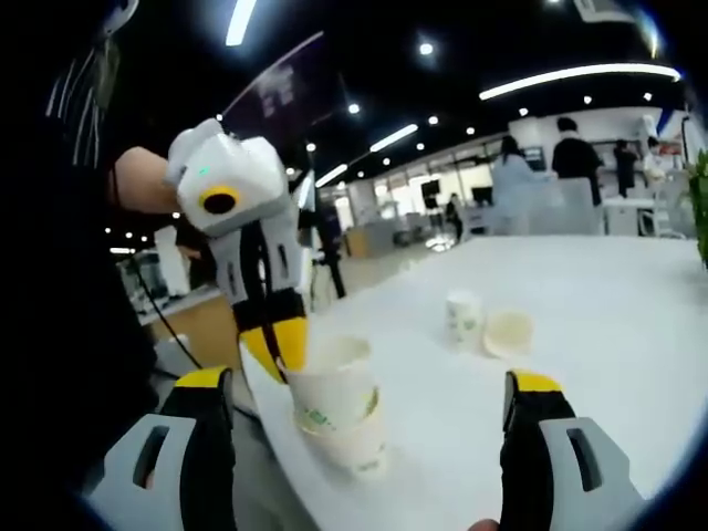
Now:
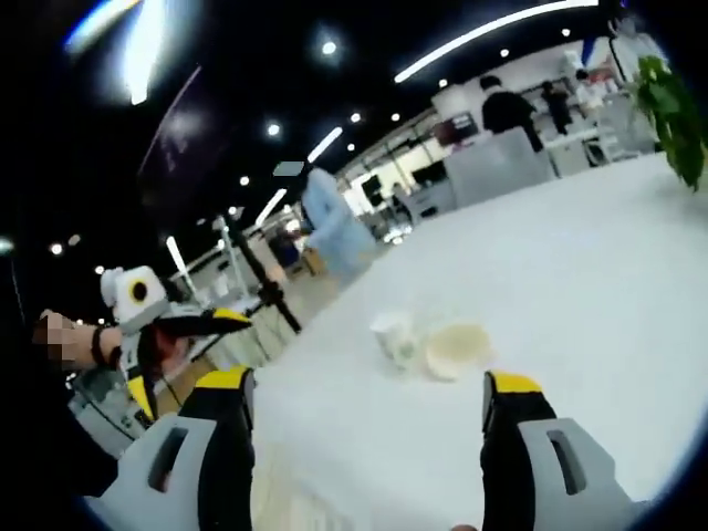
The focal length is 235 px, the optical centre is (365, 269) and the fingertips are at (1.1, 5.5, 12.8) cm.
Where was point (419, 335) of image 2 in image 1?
[483, 315]
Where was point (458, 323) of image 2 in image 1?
[516, 313]
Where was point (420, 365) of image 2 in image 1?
[477, 340]
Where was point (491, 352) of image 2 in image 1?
[530, 348]
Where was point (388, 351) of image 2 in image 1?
[454, 320]
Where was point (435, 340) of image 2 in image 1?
[493, 322]
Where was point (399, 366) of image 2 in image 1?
[459, 336]
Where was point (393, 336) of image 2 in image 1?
[462, 309]
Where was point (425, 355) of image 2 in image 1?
[482, 333]
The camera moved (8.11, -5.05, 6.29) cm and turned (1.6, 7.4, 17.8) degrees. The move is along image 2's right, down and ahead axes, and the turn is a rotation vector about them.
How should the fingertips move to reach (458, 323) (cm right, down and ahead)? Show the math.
Same point in image 1: (516, 313)
Lens distortion: too large to triangulate
Depth ≈ 22.8 cm
Right of the camera ≈ 9.7 cm
Down from the camera ≈ 5.7 cm
Offset = (right, down, depth) − fingertips = (9.7, 5.7, 22.8) − (1.1, 5.5, 12.8) = (8.6, 0.2, 10.0) cm
Between the fingers? no
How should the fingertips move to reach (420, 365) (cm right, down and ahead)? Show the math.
Same point in image 1: (477, 340)
Lens distortion: significant, but it mostly cancels in the depth
Corrected for the turn = (477, 340) rotated by (-1.6, -7.4, -17.8) degrees = (459, 312)
Shift in y = 312 − 365 = -53 px
Pixels from centre = 312 − 269 = 43 px
Depth = (focal length × move down − pixels from centre × move ahead) / shift = (235 × (-5.05) − 43 × 6.29) / (-53) = (-1186.75 − 270.47) / (-53) = -1457.22 / (-53) = 27.5 cm
Right of the camera ≈ 7.0 cm
Down from the camera ≈ 12.2 cm
Offset = (right, down, depth) − fingertips = (7.0, 12.2, 27.5) − (1.1, 5.5, 12.8) = (5.9, 6.7, 14.7) cm
Between the fingers? no
